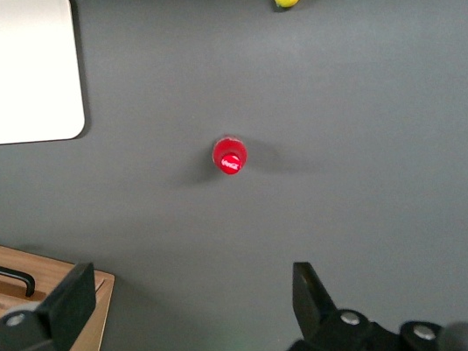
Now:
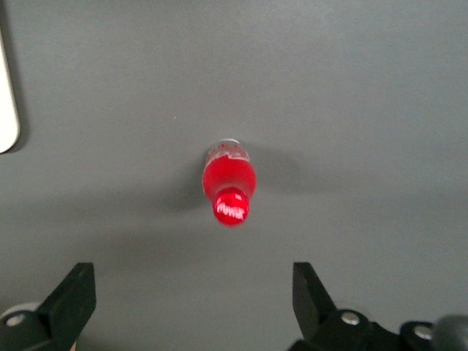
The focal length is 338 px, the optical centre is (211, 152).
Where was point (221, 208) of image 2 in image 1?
[224, 163]
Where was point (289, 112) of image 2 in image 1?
[271, 115]
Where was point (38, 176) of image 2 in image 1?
[95, 156]
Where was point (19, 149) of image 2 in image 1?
[83, 136]
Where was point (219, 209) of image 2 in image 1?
[223, 163]
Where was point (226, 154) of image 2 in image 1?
[228, 138]
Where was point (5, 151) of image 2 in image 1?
[74, 137]
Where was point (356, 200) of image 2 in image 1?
[319, 179]
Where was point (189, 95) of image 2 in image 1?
[203, 102]
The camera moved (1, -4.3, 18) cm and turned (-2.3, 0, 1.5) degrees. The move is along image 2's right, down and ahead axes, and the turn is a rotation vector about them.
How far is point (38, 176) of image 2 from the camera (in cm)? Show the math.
In image 1: (95, 156)
Lens distortion: small
Without the rotation = (95, 156) rotated by (2.3, 0, -1.5) degrees = (95, 145)
Disparity in x = 95 - 38 = 57 px
Pixels from centre = 95 - 211 = -116 px
Depth = (focal length * move right - pixels from centre * move ahead) / disparity = (338 * 1 - (-116) * 18) / 57 = (338 - (-2088)) / 57 = 2426 / 57 = 42.6 cm
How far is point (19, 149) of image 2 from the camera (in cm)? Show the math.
In image 1: (83, 136)
Lens distortion: small
Without the rotation = (83, 136) rotated by (2.3, 0, -1.5) degrees = (82, 126)
Disparity in x = 82 - 19 = 63 px
Pixels from centre = 82 - 211 = -129 px
Depth = (focal length * move right - pixels from centre * move ahead) / disparity = (338 * 1 - (-129) * 18) / 63 = (338 - (-2322)) / 63 = 2660 / 63 = 42.2 cm
